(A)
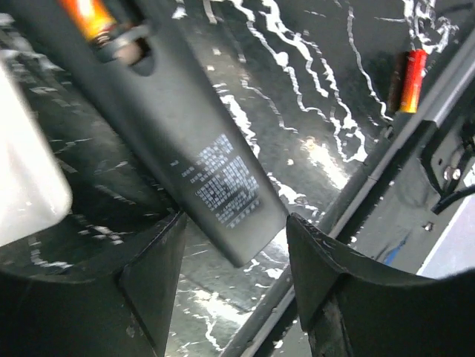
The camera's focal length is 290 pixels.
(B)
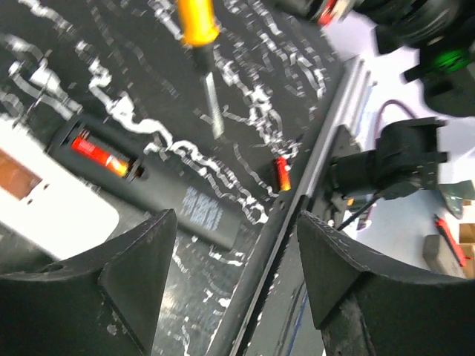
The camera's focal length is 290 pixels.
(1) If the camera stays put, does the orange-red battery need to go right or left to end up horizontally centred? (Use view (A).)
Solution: left
